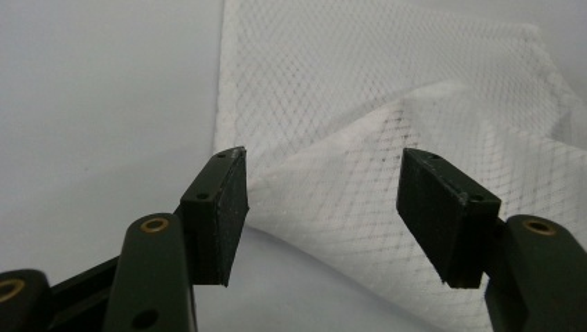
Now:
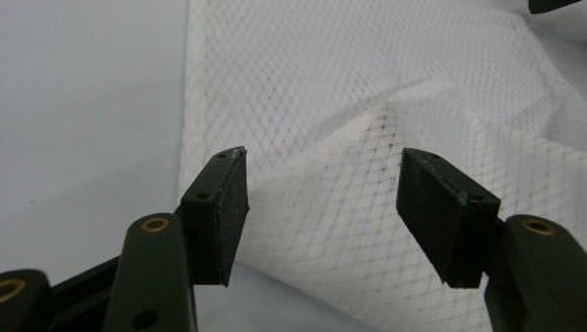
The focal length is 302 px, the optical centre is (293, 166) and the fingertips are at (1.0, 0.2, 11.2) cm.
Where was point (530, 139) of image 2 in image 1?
[537, 138]
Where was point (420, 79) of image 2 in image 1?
[433, 82]
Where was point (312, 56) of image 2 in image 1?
[333, 56]
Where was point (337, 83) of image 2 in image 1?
[355, 82]
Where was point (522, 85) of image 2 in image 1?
[529, 93]
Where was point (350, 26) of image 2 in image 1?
[369, 32]
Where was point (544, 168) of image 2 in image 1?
[549, 165]
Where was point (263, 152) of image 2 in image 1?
[288, 140]
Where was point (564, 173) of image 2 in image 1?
[567, 170]
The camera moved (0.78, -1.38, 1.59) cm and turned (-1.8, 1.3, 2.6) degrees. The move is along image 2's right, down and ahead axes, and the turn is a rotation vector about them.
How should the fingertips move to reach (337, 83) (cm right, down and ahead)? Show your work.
In image 1: (355, 82)
Lens distortion: small
Corrected for the turn = (355, 82) rotated by (1.8, -1.3, -2.6) degrees = (344, 69)
Parallax in y = 69 - 83 = -14 px
Pixels from centre = 69 - 166 = -97 px
Depth = (focal length · move down - pixels from centre · move ahead) / parallax = (302 · (-1.38) - (-97) · 1.59) / (-14) = (-416.76 - (-154.23)) / (-14) = -262.53 / (-14) = 18.8 cm
Right of the camera = (x - centre x) · depth / focal length = (337 - 293) · 18.8 / 302 = 2.7 cm
Down from the camera = (y - centre y) · depth / focal length = (83 - 166) · 18.8 / 302 = -5.2 cm
Offset = (right, down, depth) - fingertips = (2.7, -5.2, 18.8) - (1.0, 0.2, 11.2) = (1.7, -5.4, 7.6) cm
Would closing now pinch that exact spot? no
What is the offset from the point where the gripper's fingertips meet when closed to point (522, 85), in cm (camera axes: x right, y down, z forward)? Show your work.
In image 1: (529, 93)
Lens distortion: small
Corrected for the turn = (529, 93) rotated by (1.8, -1.3, -2.6) degrees = (516, 74)
Parallax in y = 74 - 85 = -11 px
Pixels from centre = 74 - 166 = -92 px
Depth = (focal length · move down - pixels from centre · move ahead) / parallax = (302 · (-1.38) - (-92) · 1.59) / (-11) = (-416.76 - (-146.28)) / (-11) = -270.48 / (-11) = 24.6 cm
Right of the camera ≈ 18.9 cm
Down from the camera ≈ -6.7 cm
Offset = (right, down, depth) - fingertips = (18.9, -6.7, 24.6) - (1.0, 0.2, 11.2) = (17.9, -6.9, 13.4) cm
Would closing now pinch that exact spot? no
